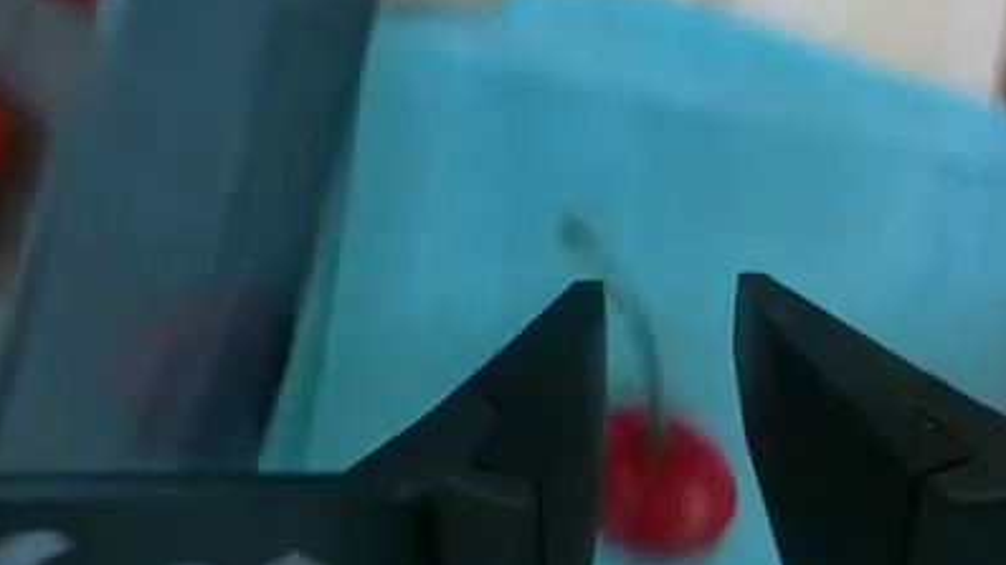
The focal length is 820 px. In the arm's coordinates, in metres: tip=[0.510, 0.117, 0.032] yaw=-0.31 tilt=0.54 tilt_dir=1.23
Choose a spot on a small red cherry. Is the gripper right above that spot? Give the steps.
Small red cherry: pixel (665, 482)
Going straight down, the gripper lands at: (657, 315)
Gap right in the image ≈ 0.000 m
Gap up in the image ≈ -0.023 m
Image right, in the arm's axes = (cos(yaw), sin(yaw)) = (cos(-0.31), sin(-0.31)) = (0.952, -0.305)
Image up, in the arm's axes = (-sin(yaw), cos(yaw)) = (0.305, 0.952)
Move = gap right × image right + gap up × image up = 0.000 × (0.952, -0.305) + (-0.023) × (0.305, 0.952) = (-0.007, -0.022) m
Target = tip + move = (0.510, 0.117) + (-0.007, -0.022) = (0.503, 0.095) m
Distance to move = √((-0.007)² + (-0.022)²) = 0.023 m
Lined up (within 0.02 m)? 0.023 ≥ 0.02, so no
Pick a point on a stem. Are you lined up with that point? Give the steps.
Stem: pixel (637, 330)
Going straight down, the gripper lands at: (657, 315)
Gap right in the image ≈ -0.003 m
Gap up in the image ≈ -0.002 m
Image right, in the arm's axes = (cos(yaw), sin(yaw)) = (cos(-0.31), sin(-0.31)) = (0.952, -0.305)
Image up, in the arm's axes = (-sin(yaw), cos(yaw)) = (0.305, 0.952)
Move = gap right × image right + gap up × image up = -0.003 × (0.952, -0.305) + (-0.002) × (0.305, 0.952) = (-0.003, -0.001) m
Target = tip + move = (0.510, 0.117) + (-0.003, -0.001) = (0.507, 0.116) m
Distance to move = √((-0.003)² + (-0.001)²) = 0.003 m
Lined up (within 0.02 m)? 0.003 < 0.02, so yes
